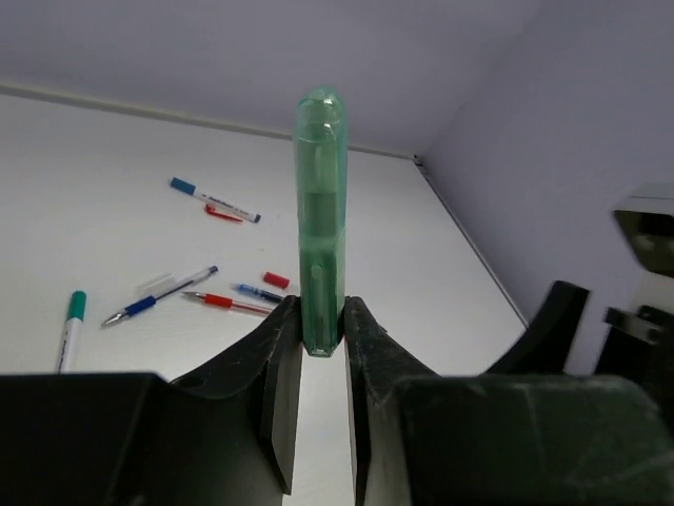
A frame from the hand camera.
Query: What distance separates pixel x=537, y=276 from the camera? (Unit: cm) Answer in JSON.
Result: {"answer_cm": 76.9}
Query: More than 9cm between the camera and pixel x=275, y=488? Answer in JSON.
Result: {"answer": false}
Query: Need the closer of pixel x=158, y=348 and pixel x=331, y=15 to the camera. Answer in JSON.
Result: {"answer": "pixel x=158, y=348"}
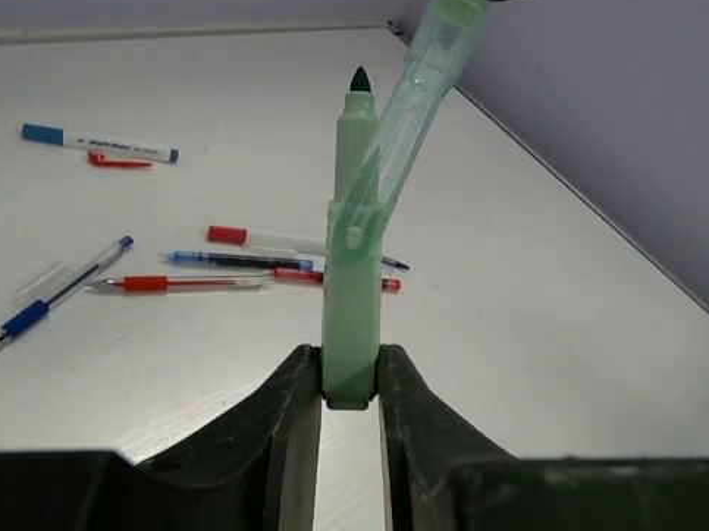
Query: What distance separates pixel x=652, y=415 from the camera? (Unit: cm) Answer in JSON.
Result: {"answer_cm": 49.6}
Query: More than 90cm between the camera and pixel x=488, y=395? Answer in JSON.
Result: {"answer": false}
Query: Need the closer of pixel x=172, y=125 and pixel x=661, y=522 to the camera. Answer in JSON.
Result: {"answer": "pixel x=661, y=522"}
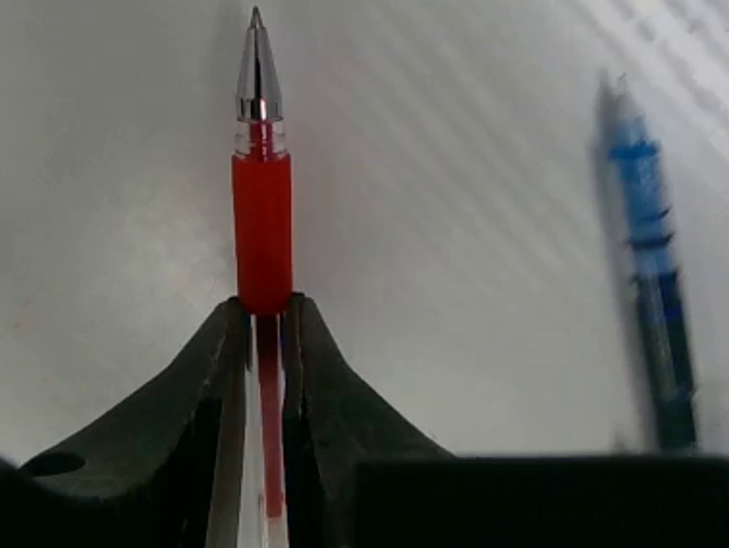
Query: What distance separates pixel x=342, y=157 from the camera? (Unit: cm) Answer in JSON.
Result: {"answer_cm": 14.8}
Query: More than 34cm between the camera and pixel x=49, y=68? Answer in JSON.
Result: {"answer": false}
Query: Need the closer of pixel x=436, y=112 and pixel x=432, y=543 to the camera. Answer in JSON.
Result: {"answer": "pixel x=432, y=543"}
